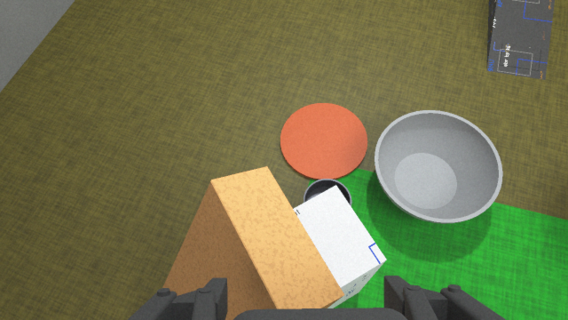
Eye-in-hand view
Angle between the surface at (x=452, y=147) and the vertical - 36 deg
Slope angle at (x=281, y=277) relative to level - 29 deg
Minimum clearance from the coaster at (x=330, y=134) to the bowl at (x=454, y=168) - 2.6 centimeters
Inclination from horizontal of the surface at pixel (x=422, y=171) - 0 deg
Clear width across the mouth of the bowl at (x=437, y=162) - 10.9 centimeters
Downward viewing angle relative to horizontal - 64 deg
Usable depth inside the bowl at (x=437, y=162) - 4.1 centimeters
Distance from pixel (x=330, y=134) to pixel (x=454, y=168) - 13.3 centimeters
